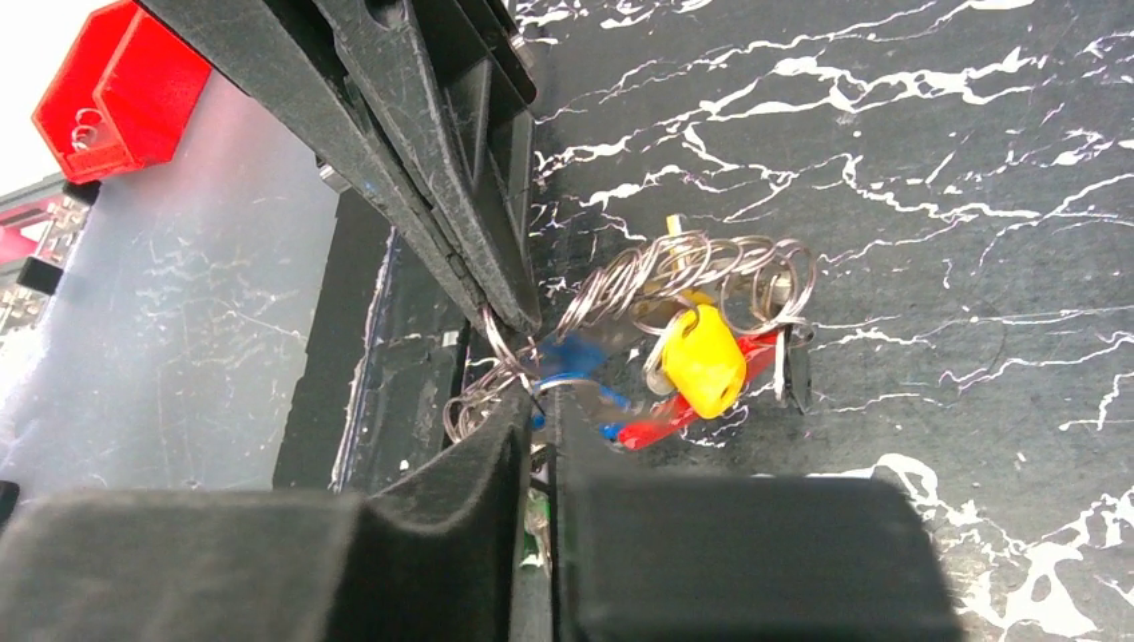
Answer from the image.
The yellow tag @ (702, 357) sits 15.1 centimetres from the camera.
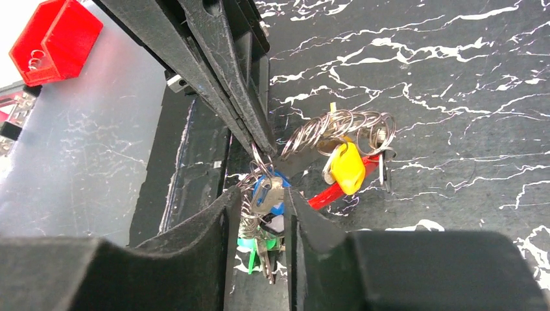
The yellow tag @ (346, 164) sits 16.0 centimetres from the camera.
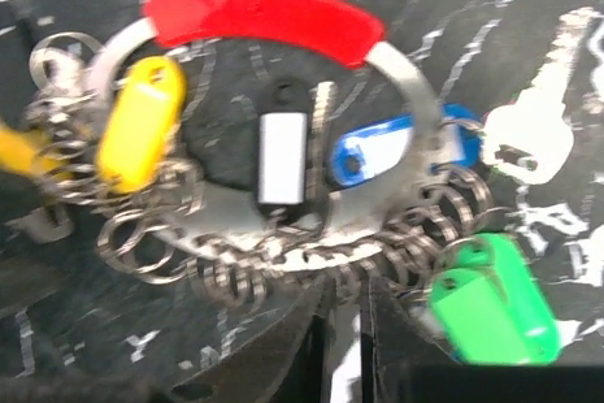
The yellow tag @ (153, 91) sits 18.8 centimetres from the camera.
